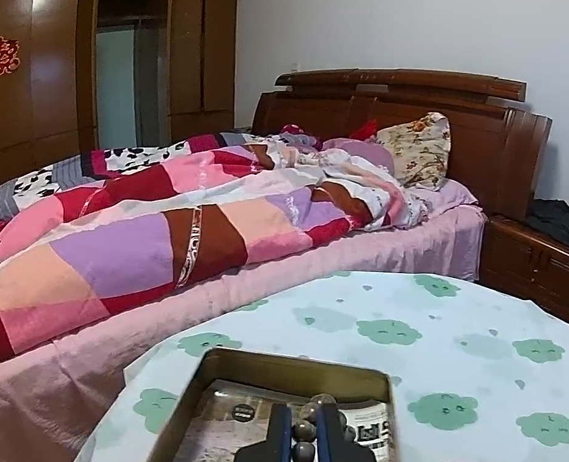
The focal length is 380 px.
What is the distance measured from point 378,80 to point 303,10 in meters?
1.07

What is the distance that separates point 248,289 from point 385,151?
1034 mm

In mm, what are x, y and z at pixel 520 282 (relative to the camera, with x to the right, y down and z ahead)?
(925, 158, 1265)

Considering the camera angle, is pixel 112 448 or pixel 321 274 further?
pixel 321 274

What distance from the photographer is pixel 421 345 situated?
36.3 cm

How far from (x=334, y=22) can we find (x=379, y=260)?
201.8cm

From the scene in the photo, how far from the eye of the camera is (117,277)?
2.275 ft

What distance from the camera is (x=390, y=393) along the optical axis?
25.5 cm

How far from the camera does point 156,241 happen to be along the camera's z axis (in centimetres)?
77.2

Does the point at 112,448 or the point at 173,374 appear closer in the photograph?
the point at 112,448

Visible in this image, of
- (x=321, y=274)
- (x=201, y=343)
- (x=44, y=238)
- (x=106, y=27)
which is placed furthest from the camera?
(x=106, y=27)

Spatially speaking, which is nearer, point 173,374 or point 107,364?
point 173,374

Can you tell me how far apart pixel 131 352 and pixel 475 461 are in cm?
60.9

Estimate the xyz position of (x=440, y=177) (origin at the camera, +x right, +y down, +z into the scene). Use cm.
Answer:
(63.8, -24.7, 147.3)

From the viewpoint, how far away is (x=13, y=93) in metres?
2.23

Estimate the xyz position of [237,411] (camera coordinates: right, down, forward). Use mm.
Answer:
(-39, 142, 273)

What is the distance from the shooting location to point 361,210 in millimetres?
1155

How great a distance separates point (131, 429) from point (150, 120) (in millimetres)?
3534

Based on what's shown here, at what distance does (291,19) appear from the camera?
264.4cm

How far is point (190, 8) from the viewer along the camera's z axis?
9.363 feet

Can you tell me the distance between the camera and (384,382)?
26.7 cm

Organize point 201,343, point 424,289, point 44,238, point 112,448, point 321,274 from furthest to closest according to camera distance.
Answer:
point 321,274
point 44,238
point 424,289
point 201,343
point 112,448

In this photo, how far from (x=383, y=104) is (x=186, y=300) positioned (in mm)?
1613
